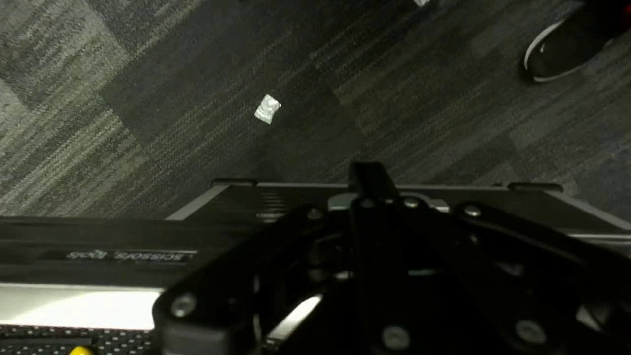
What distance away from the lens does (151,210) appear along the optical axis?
42.41 inches

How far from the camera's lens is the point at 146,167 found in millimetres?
1049

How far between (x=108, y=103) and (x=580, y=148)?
4.176 feet

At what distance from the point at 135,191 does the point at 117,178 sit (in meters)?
0.064

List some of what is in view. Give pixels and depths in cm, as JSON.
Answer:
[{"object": "white scrap", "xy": [267, 108], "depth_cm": 97.9}, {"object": "shoe", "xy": [557, 51], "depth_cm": 86.2}]

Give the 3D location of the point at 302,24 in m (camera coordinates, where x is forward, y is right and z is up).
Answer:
(0.924, -0.037, 0.395)

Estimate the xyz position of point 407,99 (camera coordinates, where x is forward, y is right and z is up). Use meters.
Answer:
(0.942, 0.234, 0.207)

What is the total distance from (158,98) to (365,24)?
590 millimetres

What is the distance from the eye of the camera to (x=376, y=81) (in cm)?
93.9

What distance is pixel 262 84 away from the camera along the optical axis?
96.6 centimetres

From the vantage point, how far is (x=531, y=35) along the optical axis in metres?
0.875

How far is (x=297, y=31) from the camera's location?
0.929 metres

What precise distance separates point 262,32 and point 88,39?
18.84 inches

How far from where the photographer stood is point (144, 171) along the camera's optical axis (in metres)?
1.053

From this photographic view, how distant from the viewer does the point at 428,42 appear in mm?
903
